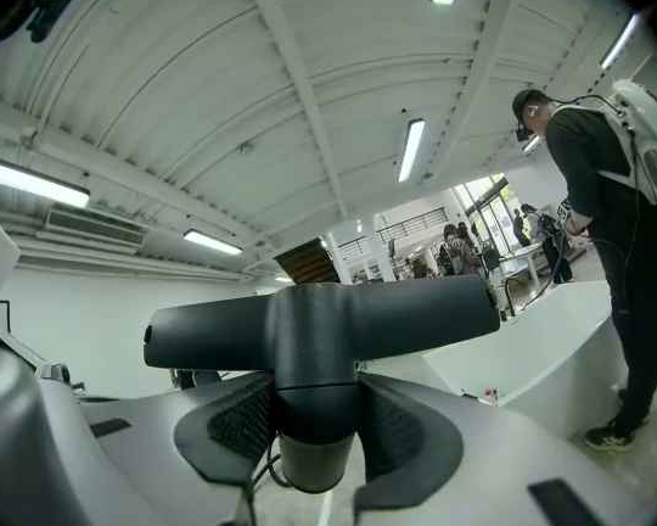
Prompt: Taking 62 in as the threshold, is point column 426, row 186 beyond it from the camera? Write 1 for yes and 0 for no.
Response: 1

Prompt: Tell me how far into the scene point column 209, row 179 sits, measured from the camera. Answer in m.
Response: Maybe 1.888 m.

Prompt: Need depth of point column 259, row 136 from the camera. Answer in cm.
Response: Its depth is about 169.1 cm.

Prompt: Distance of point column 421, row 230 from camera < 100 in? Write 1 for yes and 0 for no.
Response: 0

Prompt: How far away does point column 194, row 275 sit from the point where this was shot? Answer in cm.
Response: Depth: 314.8 cm.

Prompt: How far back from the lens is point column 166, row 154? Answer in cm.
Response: The camera is 132.0 cm from point column 166, row 154.

